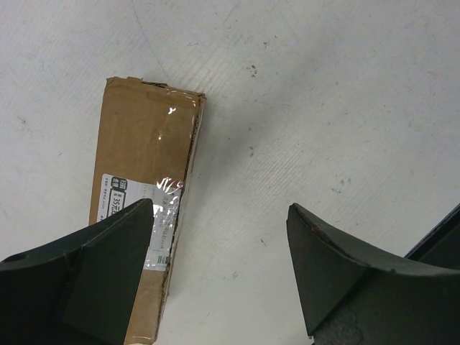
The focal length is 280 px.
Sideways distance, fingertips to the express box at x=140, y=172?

Left: 63 millimeters

